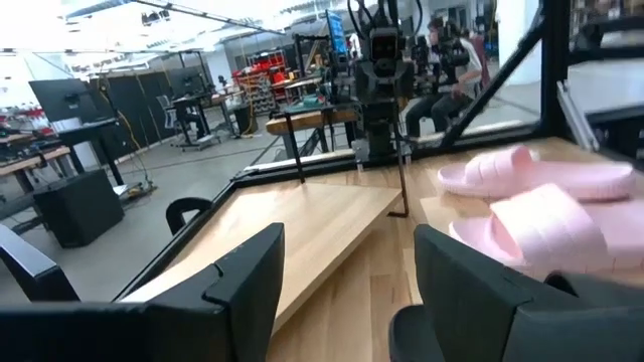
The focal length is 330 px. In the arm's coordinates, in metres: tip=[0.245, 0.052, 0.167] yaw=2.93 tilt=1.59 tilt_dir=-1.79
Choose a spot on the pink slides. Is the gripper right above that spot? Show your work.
Pink slides: pixel (533, 202)
Where the gripper would land: below the image
Error right in the image ≈ 0.194 m
Error up in the image ≈ 0.223 m
Image right, in the arm's axes = (cos(yaw), sin(yaw)) = (cos(2.93), sin(2.93)) = (-0.978, 0.210)
Image up, in the arm's axes = (-sin(yaw), cos(yaw)) = (-0.210, -0.978)
Move = error right * image right + error up * image up = 0.194 * (-0.978, 0.210) + 0.223 * (-0.210, -0.978) = (-0.237, -0.177) m
Goal = tip + move = (0.245, 0.052) + (-0.237, -0.177) = (0.008, -0.125) m
Length of the move = sqrt((-0.237)^2 + (-0.177)^2) = 0.296 m
Lined up (within 0.02 m)? 0.296 >= 0.02, so no
